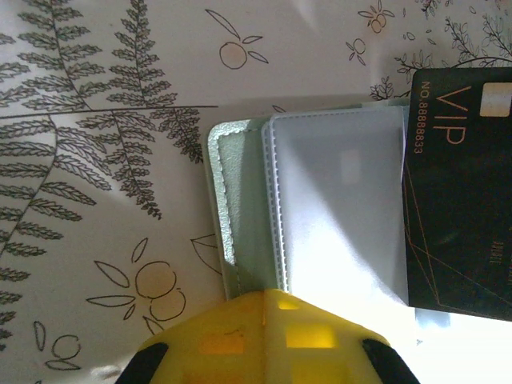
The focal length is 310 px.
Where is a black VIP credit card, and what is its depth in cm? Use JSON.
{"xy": [458, 164], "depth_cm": 10.3}
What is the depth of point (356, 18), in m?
0.11
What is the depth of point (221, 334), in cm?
7.1
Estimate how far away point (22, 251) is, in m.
0.07
